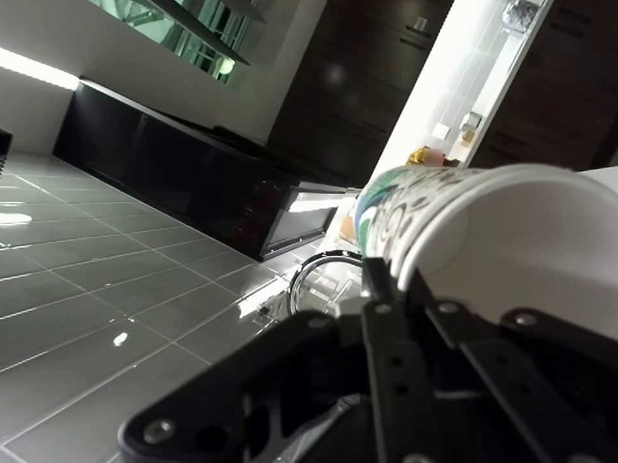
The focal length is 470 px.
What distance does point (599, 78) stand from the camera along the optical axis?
3.116 metres

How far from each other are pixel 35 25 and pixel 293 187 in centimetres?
99.9

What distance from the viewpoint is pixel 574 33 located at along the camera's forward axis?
10.289ft

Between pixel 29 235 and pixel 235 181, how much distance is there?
2.645 ft

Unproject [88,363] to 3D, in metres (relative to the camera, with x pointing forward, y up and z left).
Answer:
(0.747, -0.210, 0.350)

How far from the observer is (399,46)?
12.556 ft

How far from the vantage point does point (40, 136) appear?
1.743 metres

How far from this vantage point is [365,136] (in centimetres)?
394.6

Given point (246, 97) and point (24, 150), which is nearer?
point (24, 150)

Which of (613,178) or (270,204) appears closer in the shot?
(613,178)

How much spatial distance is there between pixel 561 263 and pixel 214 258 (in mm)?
1432

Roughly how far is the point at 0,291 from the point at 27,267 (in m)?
0.130

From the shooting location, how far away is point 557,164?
323.1cm

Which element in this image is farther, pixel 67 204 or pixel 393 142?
pixel 393 142

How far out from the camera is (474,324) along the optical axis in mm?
121

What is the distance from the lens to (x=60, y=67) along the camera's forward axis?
1.699 m

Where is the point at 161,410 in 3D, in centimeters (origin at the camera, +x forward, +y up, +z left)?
(9.0, -3.4, 2.8)

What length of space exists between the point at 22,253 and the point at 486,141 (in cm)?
306.6

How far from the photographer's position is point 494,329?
0.123 meters

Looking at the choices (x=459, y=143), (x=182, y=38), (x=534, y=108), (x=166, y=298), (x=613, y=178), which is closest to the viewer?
(x=613, y=178)

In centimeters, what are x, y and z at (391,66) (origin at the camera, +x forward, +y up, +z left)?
(385.3, 134.1, -67.1)

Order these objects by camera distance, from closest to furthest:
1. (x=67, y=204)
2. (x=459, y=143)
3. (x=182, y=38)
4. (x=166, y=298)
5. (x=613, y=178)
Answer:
(x=613, y=178), (x=166, y=298), (x=67, y=204), (x=182, y=38), (x=459, y=143)

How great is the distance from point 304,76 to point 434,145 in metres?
1.232
